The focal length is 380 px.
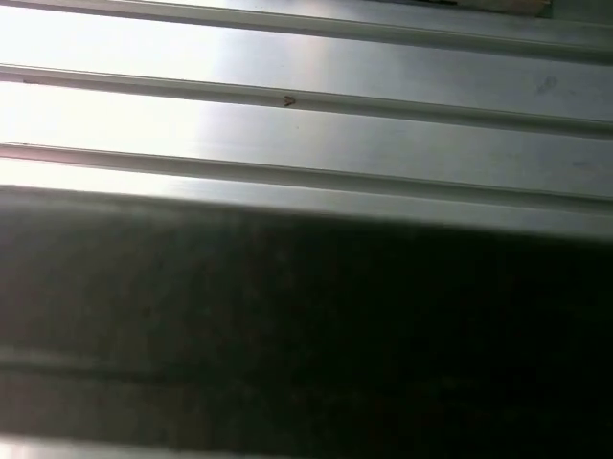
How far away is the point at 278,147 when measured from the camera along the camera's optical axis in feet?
0.629

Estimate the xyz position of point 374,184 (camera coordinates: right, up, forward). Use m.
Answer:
(0.035, 0.025, 0.191)

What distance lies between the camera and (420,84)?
19.5 centimetres

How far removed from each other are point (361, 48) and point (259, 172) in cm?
8.4

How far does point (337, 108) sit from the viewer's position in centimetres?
19.7

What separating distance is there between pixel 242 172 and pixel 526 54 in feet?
0.533

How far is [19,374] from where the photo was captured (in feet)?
0.540

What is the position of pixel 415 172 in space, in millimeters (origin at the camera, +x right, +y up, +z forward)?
(56, 31, 191)

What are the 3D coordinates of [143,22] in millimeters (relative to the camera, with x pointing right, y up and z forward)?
(-83, 109, 194)

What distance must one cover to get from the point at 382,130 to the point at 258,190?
0.071 meters

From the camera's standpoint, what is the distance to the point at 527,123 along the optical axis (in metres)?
0.197

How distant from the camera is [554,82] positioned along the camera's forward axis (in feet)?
0.645

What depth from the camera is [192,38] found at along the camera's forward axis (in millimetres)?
195

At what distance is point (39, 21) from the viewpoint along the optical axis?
19.3 centimetres

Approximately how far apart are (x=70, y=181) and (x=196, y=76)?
80 millimetres

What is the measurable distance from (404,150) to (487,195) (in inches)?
1.83

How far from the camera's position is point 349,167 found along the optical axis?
0.191 metres

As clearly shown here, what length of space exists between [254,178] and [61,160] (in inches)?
3.78
